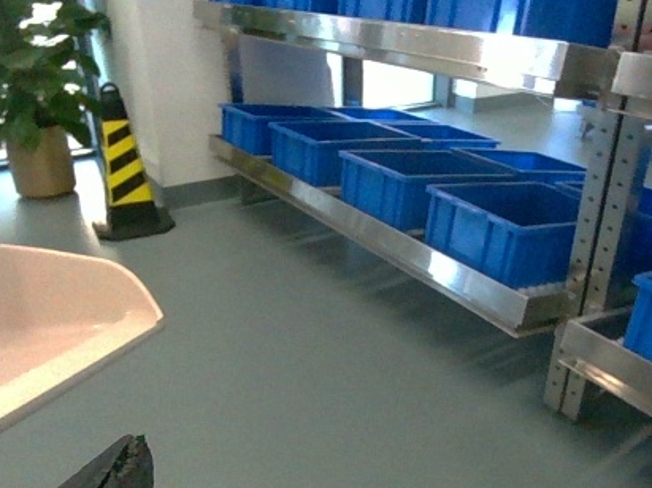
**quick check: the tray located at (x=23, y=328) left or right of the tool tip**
I'm going with left.

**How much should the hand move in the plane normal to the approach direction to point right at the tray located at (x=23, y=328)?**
Move 16.4 centimeters left and 8.4 centimeters down.

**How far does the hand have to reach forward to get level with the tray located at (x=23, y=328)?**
17.3 centimeters along the approach axis.

